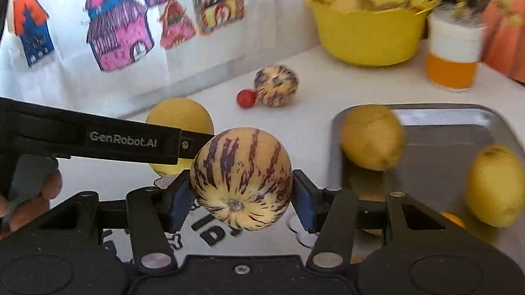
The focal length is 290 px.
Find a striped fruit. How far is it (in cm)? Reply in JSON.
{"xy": [240, 176], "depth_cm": 11.6}
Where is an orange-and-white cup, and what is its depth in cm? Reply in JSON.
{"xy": [455, 52], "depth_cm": 29.5}
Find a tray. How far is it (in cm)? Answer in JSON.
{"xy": [446, 137], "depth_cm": 24.7}
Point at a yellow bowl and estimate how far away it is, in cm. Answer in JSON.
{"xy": [361, 38], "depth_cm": 36.7}
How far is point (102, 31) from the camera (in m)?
0.30
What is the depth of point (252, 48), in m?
0.44
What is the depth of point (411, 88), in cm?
34.4
